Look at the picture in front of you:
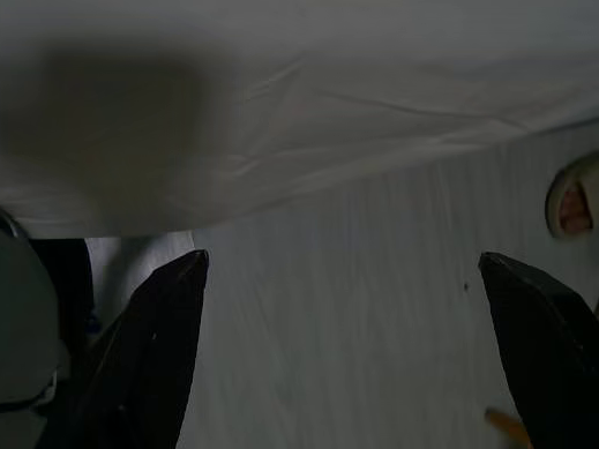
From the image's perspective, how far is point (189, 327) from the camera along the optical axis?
9.9cm

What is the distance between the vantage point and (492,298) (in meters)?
0.105

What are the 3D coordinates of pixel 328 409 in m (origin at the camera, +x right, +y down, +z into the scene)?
(0.042, 0.265, 0.686)

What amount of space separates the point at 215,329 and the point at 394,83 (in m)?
0.473

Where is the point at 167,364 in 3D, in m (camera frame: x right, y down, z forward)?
(-0.023, 0.024, 0.082)

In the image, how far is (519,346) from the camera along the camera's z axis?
0.297 feet

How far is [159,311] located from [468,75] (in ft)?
0.640

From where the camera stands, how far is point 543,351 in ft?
0.268

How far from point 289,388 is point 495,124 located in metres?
0.495

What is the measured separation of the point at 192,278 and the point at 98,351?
0.091 feet

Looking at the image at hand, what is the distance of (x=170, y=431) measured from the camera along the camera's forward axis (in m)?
0.083

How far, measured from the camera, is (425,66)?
20.5 cm

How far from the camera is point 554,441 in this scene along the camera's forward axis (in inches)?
3.07

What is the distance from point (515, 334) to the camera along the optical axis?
9.3 cm

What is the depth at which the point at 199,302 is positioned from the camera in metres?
0.108

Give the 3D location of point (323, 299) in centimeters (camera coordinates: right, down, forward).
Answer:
(3.5, 10.6, 67.0)

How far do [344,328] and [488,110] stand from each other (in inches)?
18.59

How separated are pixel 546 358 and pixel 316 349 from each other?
0.618 meters
